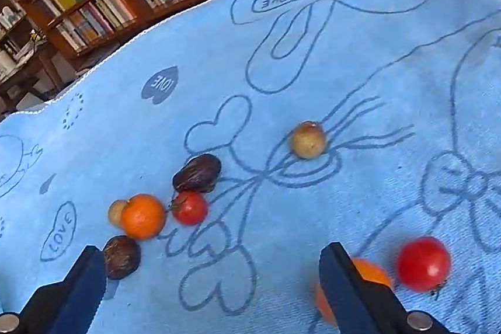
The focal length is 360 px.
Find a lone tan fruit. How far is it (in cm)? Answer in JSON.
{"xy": [308, 141], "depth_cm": 25.1}
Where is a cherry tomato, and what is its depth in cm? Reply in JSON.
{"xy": [423, 264], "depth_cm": 14.6}
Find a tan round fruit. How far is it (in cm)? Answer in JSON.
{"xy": [116, 211], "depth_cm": 31.4}
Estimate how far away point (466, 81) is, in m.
0.200
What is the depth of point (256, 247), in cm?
23.5
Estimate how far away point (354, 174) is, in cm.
22.9
